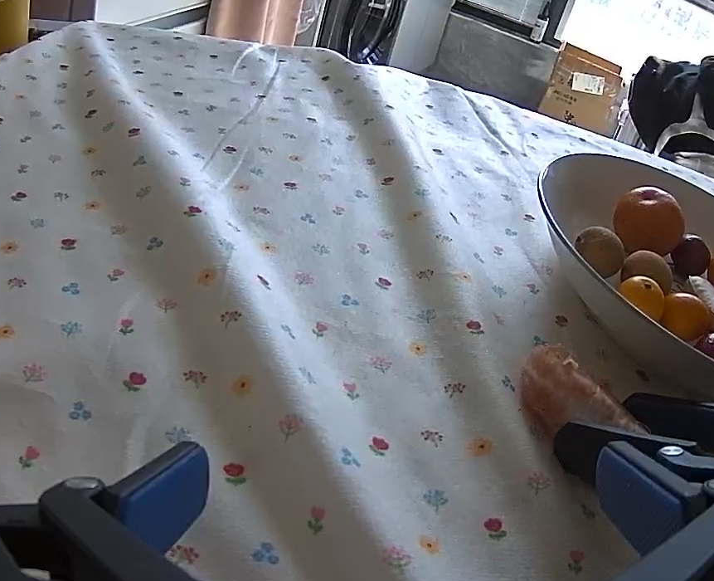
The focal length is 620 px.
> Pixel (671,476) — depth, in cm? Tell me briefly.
It's 10.4 cm away.
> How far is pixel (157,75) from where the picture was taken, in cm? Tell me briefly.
Pixel (157,75) sits about 38.9 cm away.
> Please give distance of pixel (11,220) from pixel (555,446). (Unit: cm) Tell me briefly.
About 23.7 cm.
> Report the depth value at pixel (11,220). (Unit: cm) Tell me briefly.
Roughly 23.7 cm.
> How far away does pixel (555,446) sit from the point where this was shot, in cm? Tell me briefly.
20.2 cm or so.
